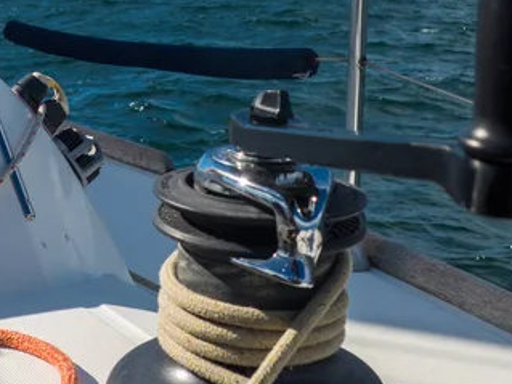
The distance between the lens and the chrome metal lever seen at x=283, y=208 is 28.0 inches.
